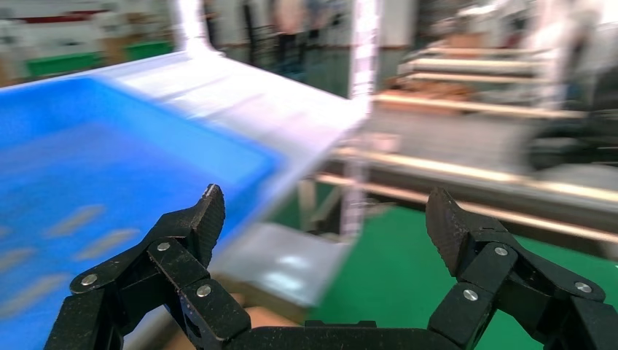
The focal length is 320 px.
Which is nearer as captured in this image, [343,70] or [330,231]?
[330,231]

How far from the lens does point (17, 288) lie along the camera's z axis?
263mm

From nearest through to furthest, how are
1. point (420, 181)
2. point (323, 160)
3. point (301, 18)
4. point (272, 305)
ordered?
point (323, 160), point (272, 305), point (420, 181), point (301, 18)

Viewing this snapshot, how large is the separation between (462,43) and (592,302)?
4.673 metres

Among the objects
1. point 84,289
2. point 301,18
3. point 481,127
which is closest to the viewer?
point 84,289

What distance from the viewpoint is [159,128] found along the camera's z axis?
17.39 inches

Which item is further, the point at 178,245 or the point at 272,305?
the point at 272,305

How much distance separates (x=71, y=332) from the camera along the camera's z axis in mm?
77

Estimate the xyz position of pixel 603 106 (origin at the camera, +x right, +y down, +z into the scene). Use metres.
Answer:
(0.271, -0.067, 0.291)

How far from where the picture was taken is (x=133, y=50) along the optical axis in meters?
5.397

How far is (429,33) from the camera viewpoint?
486.2cm

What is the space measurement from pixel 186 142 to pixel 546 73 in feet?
7.572

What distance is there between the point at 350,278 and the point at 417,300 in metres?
0.132

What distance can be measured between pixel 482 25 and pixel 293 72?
2742mm

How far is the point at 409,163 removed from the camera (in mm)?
1022

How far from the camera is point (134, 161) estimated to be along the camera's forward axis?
42.6 cm

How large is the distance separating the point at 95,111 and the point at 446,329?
0.566 meters

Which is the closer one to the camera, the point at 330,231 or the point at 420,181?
the point at 420,181

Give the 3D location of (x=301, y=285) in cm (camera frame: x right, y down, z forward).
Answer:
(-2.1, 26.3, 78.0)

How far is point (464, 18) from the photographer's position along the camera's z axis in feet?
14.617

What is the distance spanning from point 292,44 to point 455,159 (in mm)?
4406

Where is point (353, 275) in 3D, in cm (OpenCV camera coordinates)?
(9.0, 19.6, 64.5)

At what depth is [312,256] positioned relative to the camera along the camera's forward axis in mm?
868
